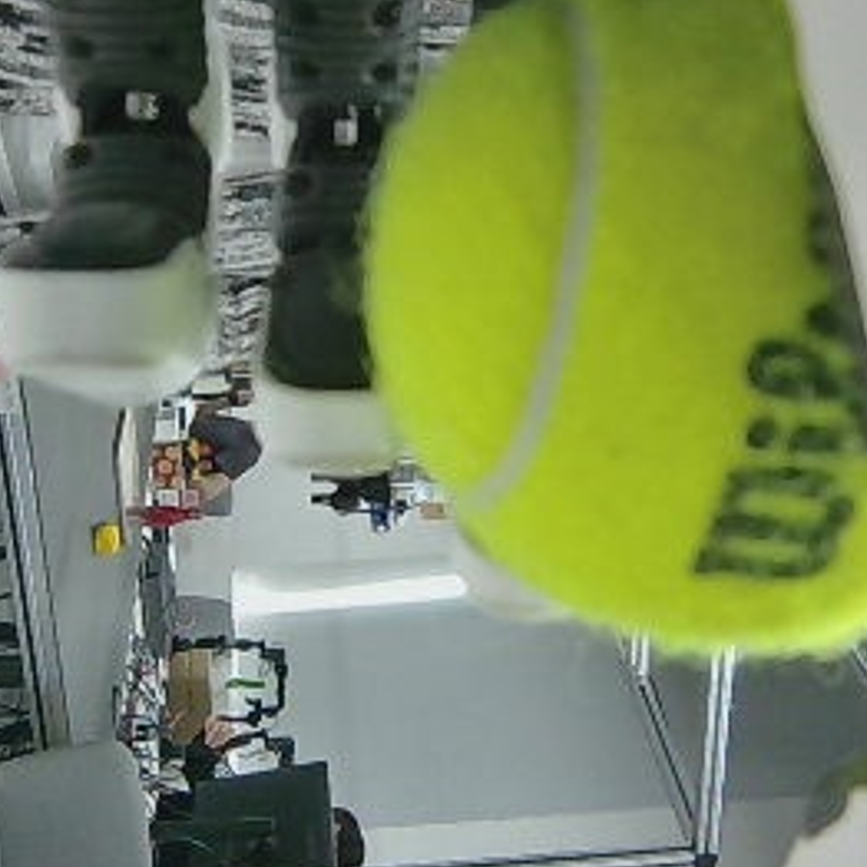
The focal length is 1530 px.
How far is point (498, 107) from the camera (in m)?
0.104
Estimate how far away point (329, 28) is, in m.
0.159
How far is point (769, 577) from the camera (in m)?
0.112
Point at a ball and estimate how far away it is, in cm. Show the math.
Location: (620, 368)
Edges: (374, 367), (831, 274)
Size in pixels = sqrt((831 - 374)^2 + (367 - 274)^2) = 466 px
Physical size ≈ 3.5 cm
Depth = focal length * physical size / size in pixels = 1530 * 3.5 / 466 = 11.5 cm
